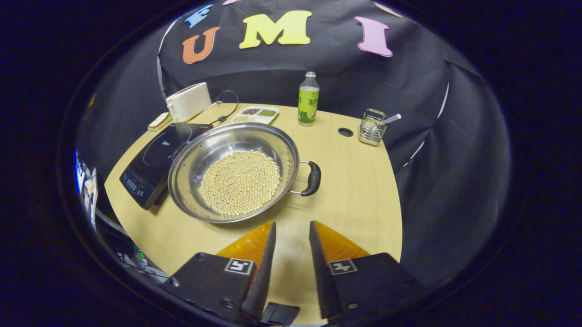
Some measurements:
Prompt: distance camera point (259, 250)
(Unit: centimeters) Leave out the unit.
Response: 8.8

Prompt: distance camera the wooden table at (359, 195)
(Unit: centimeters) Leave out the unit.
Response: 29.8

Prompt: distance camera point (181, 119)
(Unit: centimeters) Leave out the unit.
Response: 49.5

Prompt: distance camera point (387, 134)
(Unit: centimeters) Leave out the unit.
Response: 66.2

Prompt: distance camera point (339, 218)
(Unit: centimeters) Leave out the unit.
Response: 26.1

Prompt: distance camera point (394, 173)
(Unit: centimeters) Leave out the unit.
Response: 85.0

